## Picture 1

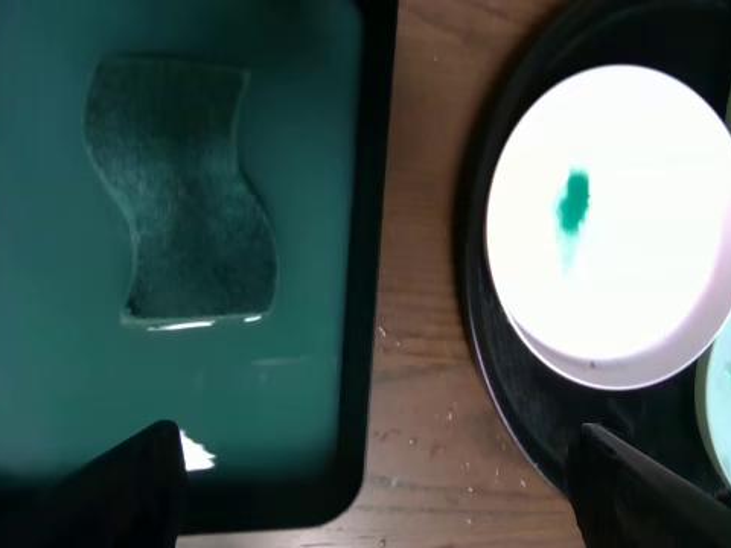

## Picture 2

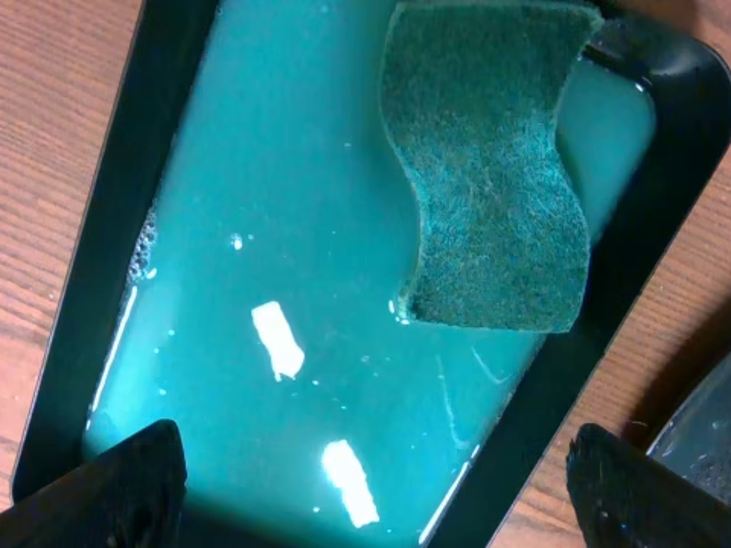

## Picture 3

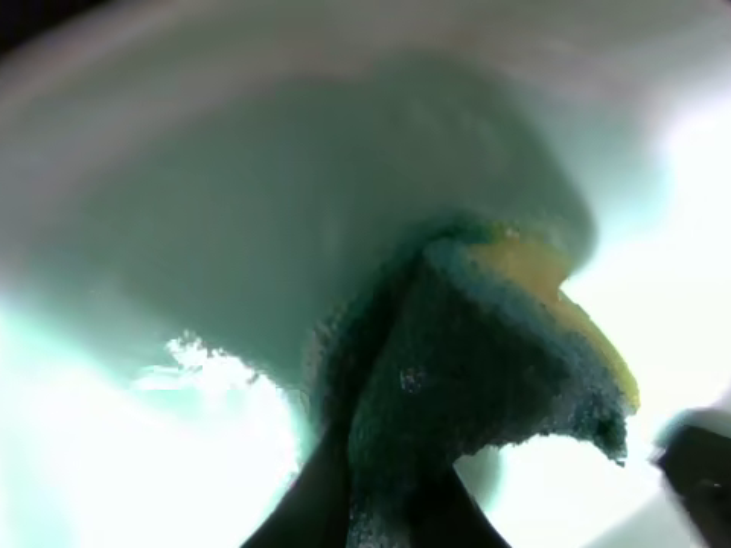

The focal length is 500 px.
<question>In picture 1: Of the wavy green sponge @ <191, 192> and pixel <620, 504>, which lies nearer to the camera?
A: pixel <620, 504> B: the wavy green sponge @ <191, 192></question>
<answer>A</answer>
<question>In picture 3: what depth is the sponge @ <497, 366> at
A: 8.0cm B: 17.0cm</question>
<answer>A</answer>
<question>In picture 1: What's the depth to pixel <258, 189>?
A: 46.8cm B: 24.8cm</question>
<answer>B</answer>
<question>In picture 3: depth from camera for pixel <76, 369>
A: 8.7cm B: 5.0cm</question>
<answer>A</answer>
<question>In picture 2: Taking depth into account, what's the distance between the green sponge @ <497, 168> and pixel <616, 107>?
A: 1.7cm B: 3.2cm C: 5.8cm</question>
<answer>C</answer>
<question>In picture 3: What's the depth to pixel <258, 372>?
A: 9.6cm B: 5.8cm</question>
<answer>A</answer>
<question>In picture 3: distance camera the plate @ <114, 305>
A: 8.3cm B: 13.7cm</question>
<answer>A</answer>
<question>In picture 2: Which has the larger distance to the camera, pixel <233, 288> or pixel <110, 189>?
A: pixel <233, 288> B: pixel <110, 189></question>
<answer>A</answer>
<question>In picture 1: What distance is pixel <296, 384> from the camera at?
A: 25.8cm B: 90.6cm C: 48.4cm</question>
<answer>A</answer>
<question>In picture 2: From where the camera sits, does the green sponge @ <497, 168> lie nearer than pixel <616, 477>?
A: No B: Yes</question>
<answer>A</answer>
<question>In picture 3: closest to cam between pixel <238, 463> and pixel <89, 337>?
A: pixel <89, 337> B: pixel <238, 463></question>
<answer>A</answer>
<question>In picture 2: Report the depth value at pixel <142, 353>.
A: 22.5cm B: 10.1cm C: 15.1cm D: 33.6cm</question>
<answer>A</answer>
